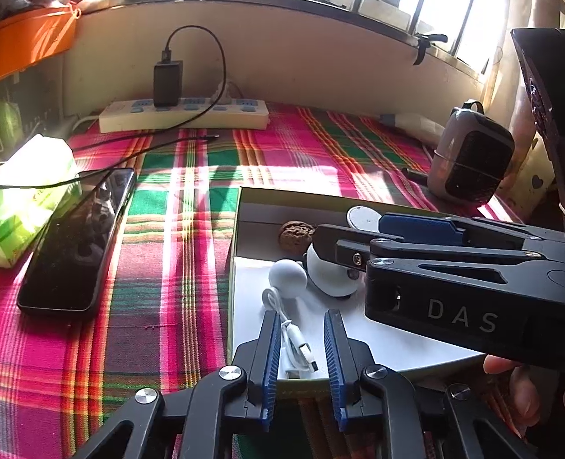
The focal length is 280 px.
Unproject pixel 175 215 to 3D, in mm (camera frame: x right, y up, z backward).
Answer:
(-92, 13, -226)

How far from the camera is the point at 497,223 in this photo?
13.0 cm

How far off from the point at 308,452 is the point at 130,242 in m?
0.191

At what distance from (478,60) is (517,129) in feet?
0.916

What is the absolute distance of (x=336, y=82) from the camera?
19.35 inches

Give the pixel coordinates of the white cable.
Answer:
[294, 340]

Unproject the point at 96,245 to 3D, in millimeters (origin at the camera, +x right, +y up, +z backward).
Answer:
(-141, -9, -176)

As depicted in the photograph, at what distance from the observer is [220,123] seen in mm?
369

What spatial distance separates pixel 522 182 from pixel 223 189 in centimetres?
96.6

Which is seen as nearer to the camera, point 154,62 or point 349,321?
point 349,321

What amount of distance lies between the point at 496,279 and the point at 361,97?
0.552m

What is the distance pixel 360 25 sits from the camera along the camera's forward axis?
41.3 centimetres

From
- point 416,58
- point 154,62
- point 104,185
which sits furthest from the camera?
point 416,58

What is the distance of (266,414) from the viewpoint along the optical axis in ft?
0.214

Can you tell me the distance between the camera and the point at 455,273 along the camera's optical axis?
0.072 meters

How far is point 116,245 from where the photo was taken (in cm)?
19.1

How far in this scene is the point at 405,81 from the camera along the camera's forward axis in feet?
1.651

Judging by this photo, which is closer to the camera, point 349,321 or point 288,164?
point 349,321
